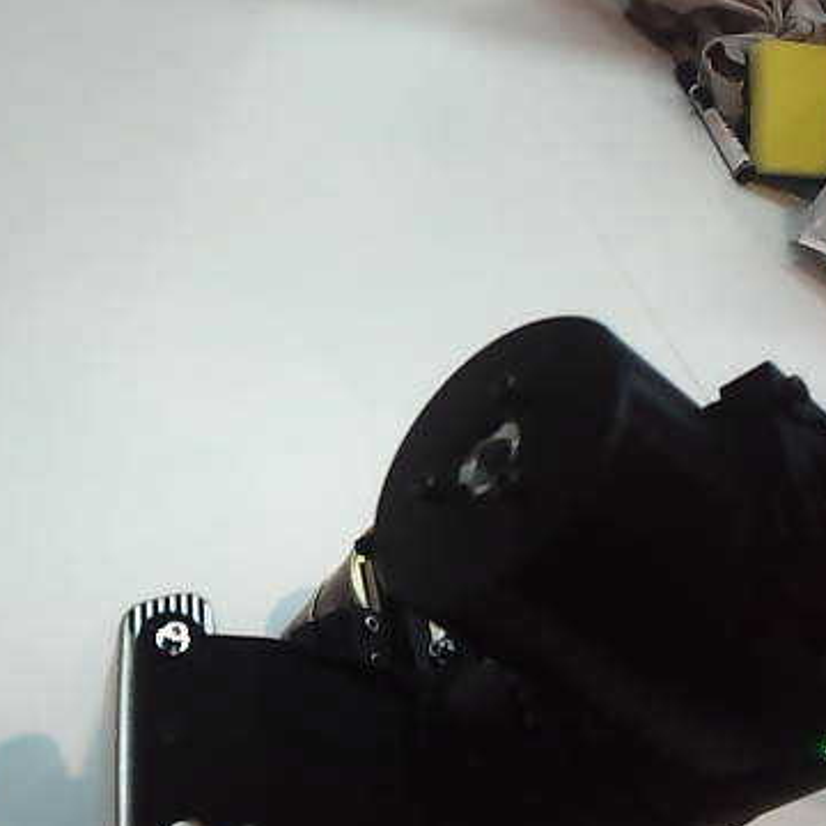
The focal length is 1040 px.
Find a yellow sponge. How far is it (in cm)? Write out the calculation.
Location: (795, 81)
Endpoints: (795, 42), (795, 175)
Size in pixels = 175 - 42 = 133 px
Physical size: about 10.3 cm
Depth = focal length * physical size / size in pixels = 1040 * 10.3 / 133 = 80.5 cm
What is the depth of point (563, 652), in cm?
17.3
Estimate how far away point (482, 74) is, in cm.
75.8
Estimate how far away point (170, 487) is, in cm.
42.5
